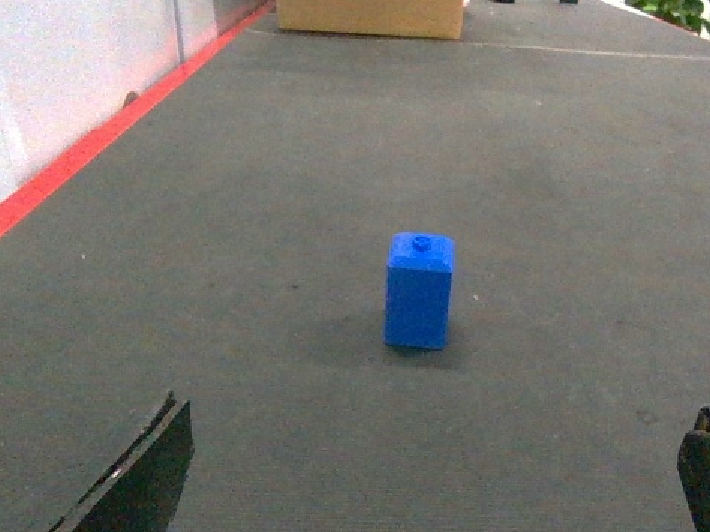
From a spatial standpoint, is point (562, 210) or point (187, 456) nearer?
point (187, 456)

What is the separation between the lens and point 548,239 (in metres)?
0.593

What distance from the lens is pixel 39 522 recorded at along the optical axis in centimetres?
7.4

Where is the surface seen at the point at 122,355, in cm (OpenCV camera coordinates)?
(-16.4, 6.4, 43.9)

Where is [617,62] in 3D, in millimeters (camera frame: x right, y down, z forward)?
(596, -464, 1331)

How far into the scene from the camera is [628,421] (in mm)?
382

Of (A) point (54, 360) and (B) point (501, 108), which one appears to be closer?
(A) point (54, 360)

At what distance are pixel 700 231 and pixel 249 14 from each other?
4.869ft

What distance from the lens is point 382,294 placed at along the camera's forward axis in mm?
506

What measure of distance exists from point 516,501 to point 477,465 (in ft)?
0.102

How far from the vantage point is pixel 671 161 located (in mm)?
796

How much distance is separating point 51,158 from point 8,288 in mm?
306

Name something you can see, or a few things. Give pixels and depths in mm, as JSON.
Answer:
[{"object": "white wall", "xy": [20, 54], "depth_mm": 689}]

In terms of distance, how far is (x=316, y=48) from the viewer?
1.335m

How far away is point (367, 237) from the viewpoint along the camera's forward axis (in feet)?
1.943

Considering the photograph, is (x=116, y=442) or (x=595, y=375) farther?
(x=595, y=375)

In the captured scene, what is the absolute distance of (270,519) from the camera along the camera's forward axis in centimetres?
32.7

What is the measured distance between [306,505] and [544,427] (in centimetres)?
15.6
